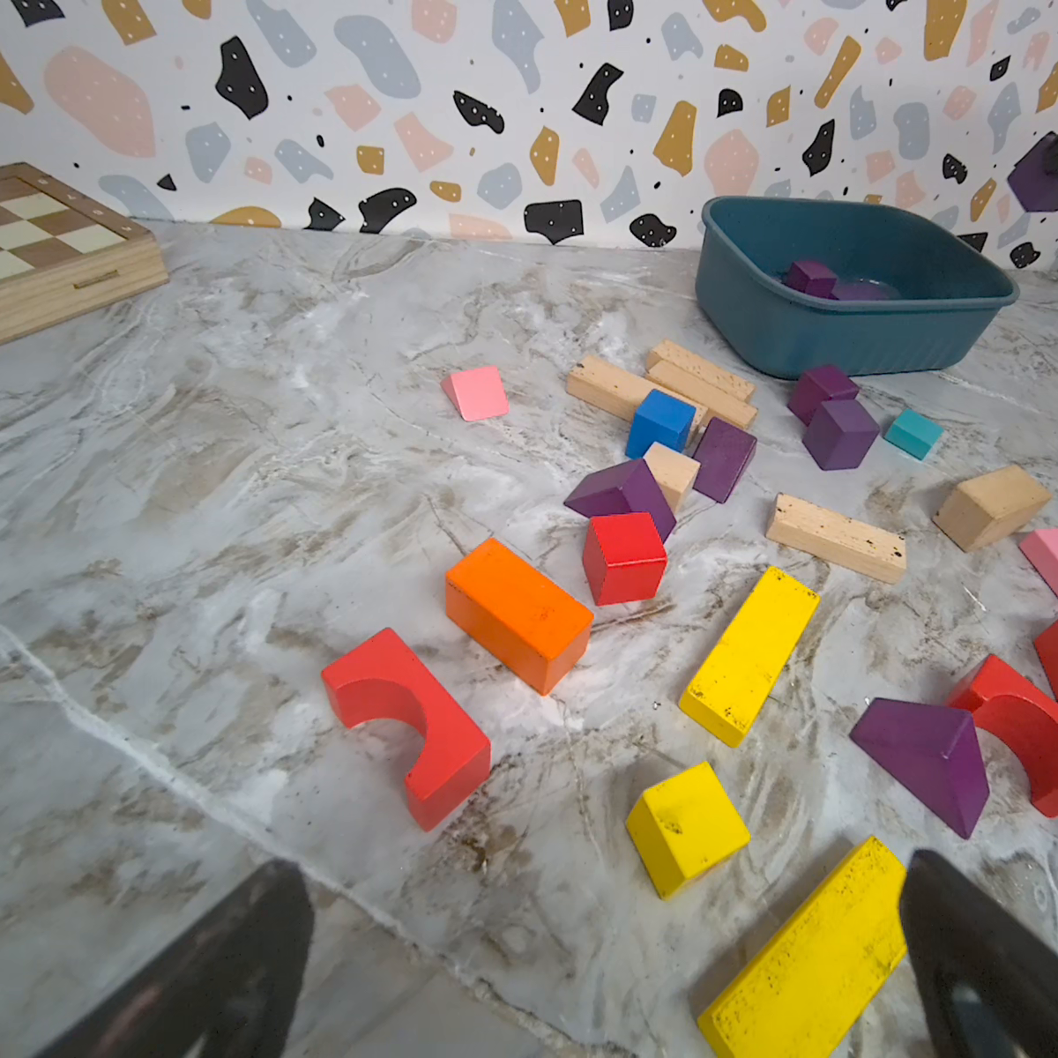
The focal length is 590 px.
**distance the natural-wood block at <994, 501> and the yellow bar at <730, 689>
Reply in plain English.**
The distance from the natural-wood block at <994, 501> to the yellow bar at <730, 689> is 0.212m.

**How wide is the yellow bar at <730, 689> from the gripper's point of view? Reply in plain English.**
To fit around the yellow bar at <730, 689>, the fingers should spread 0.029m.

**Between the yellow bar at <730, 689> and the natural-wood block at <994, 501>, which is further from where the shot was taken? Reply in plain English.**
Of the natural-wood block at <994, 501> and the yellow bar at <730, 689>, the one with the larger depth is the natural-wood block.

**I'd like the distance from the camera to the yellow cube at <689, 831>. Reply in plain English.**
From the viewpoint of this photo, the yellow cube at <689, 831> is 0.191m away.

